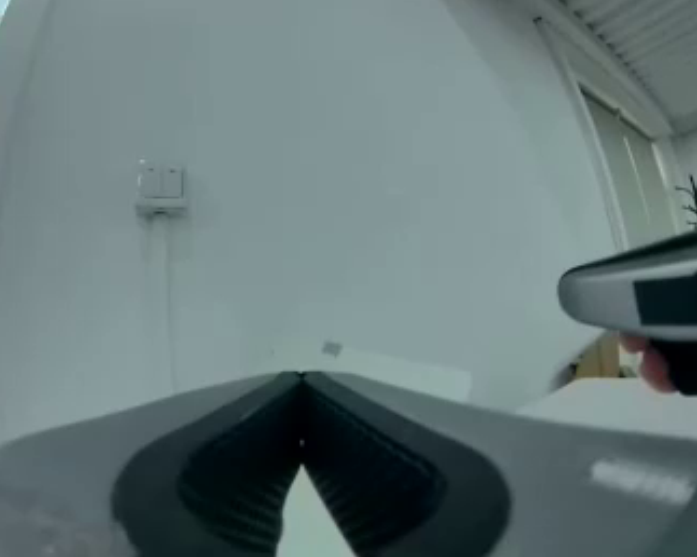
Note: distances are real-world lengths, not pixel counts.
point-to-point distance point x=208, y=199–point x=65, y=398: 0.399 m
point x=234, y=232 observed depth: 0.534 m
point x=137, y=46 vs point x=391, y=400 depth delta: 0.342 m
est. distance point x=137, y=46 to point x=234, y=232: 0.427 m
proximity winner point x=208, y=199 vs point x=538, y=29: point x=208, y=199
